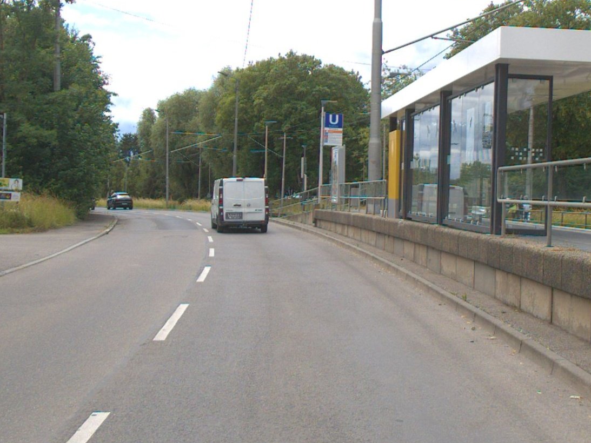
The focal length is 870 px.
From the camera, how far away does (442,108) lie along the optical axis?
15.7m

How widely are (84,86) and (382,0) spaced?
20386mm

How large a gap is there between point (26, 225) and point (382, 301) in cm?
2033

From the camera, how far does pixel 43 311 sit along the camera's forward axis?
11.6 metres

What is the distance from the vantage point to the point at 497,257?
36.9ft

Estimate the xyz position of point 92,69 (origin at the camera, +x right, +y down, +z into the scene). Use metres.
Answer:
(-10.18, -7.28, 44.16)

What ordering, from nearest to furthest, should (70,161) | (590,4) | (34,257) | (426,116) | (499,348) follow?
(499,348) < (426,116) < (34,257) < (70,161) < (590,4)

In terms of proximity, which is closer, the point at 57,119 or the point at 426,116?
the point at 426,116

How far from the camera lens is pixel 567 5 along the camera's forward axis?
48793 millimetres

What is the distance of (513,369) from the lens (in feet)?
25.1

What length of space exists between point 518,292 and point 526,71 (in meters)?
3.56

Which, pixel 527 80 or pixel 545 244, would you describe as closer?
pixel 545 244

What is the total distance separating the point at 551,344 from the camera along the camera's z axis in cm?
816

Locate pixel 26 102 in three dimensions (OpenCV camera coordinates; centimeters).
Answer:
(-1184, -501, 3894)

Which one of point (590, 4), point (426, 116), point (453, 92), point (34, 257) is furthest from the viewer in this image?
point (590, 4)

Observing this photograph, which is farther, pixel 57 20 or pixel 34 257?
pixel 57 20

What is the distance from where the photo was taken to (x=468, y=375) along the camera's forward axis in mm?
7490

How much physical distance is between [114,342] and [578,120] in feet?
147

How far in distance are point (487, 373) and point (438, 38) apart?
18.9m

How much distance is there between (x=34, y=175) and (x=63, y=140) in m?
2.11

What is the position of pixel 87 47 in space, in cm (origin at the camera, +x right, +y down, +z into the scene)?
(-994, -794, 4211)

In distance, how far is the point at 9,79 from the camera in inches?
1503

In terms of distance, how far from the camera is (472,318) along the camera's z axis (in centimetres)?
1076
